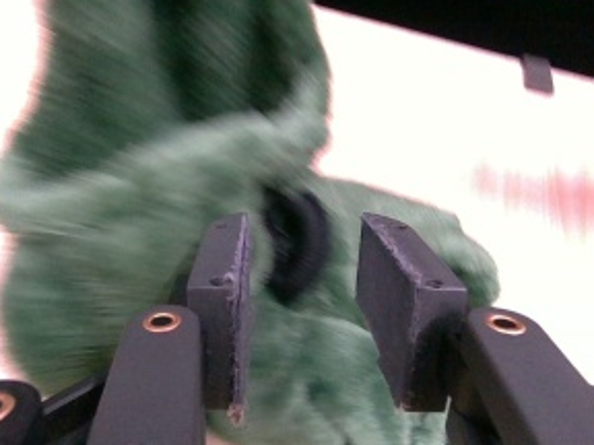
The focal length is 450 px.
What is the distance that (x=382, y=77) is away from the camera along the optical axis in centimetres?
33.1

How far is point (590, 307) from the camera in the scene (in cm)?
22.7

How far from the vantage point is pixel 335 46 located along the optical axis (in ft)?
1.142

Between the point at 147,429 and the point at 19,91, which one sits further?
the point at 19,91

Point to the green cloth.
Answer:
[139, 182]

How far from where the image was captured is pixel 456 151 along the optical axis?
28.9 cm

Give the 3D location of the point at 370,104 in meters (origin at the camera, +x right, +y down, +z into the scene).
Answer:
(0.049, -0.081, 0.308)

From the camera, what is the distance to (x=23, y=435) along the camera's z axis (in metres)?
0.048

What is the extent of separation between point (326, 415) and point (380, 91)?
234 mm

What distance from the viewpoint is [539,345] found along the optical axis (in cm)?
6.8

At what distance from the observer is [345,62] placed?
33.6cm

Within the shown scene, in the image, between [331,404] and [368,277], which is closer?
[368,277]

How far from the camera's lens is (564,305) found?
0.738 feet

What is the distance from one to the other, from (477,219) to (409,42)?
7.22 inches

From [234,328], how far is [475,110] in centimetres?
29.5

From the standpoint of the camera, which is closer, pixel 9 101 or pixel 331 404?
pixel 331 404

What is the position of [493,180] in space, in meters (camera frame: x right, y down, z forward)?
(0.117, -0.025, 0.276)
